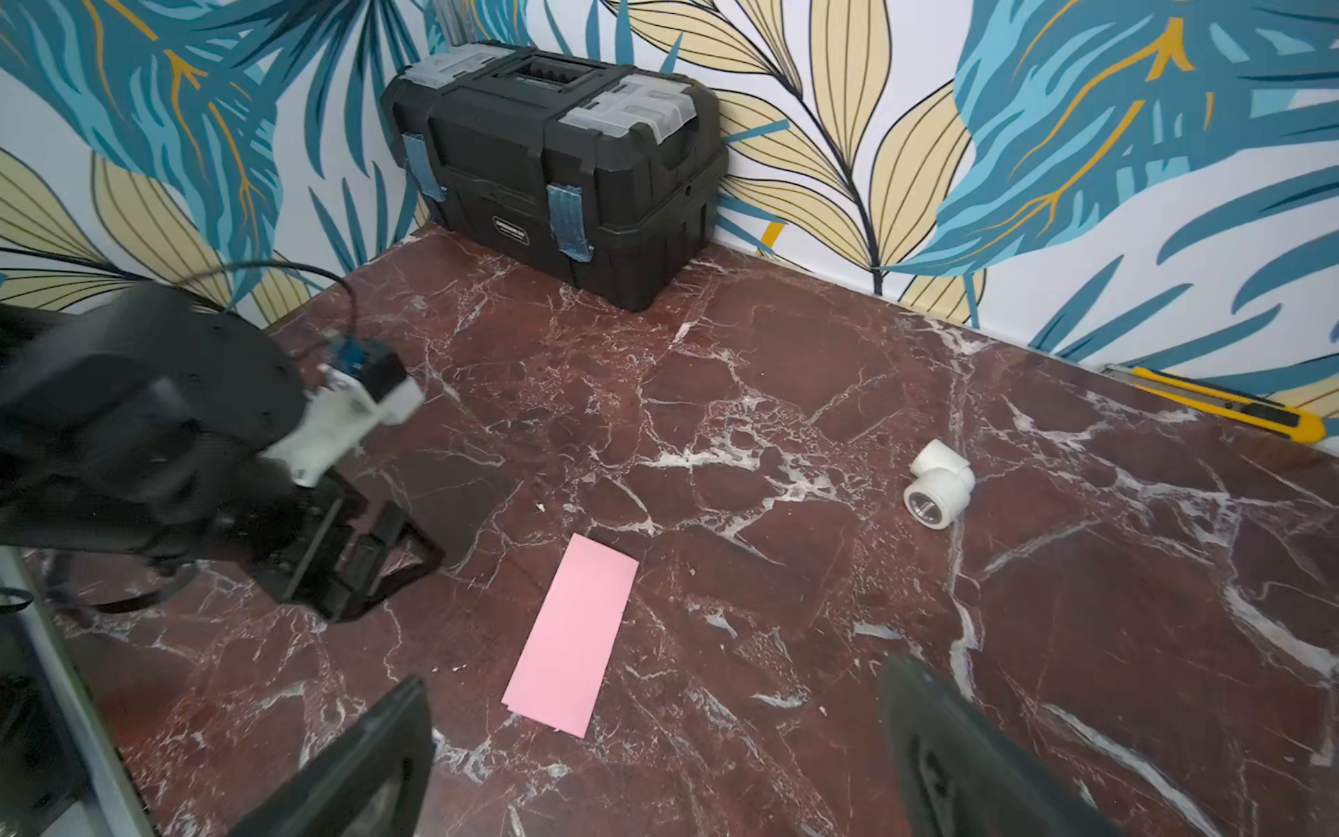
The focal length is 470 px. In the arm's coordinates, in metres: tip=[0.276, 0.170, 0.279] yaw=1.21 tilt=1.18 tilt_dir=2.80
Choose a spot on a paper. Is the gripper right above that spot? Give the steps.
Paper: pixel (572, 633)
Where the gripper would land: (681, 795)
Gap right in the image ≈ -0.081 m
Gap up in the image ≈ 0.092 m
Image right, in the arm's axes = (cos(yaw), sin(yaw)) = (cos(1.21), sin(1.21)) = (0.353, 0.936)
Image up, in the arm's axes = (-sin(yaw), cos(yaw)) = (-0.936, 0.353)
Move = gap right × image right + gap up × image up = -0.081 × (0.353, 0.936) + 0.092 × (-0.936, 0.353) = (-0.115, -0.043) m
New position = tip + move = (0.276, 0.170) + (-0.115, -0.043) = (0.161, 0.127) m
Distance to move = √((-0.115)² + (-0.043)²) = 0.123 m
Lined up (within 0.02 m)? 0.123 ≥ 0.02, so no
